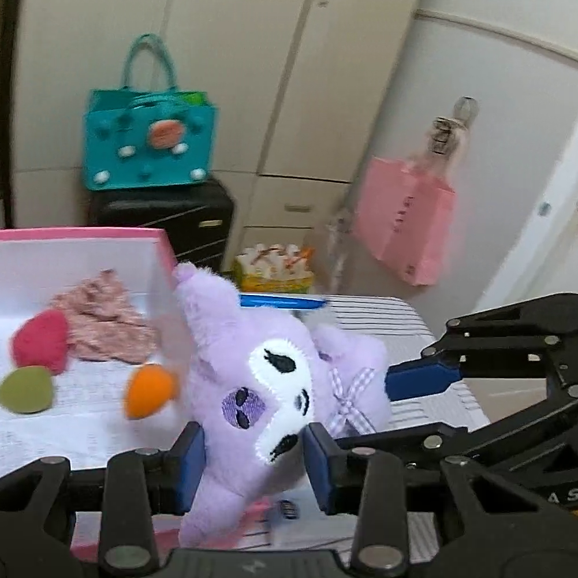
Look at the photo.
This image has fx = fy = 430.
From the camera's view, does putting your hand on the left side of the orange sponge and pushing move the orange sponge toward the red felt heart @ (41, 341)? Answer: no
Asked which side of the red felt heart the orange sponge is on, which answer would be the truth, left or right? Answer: right
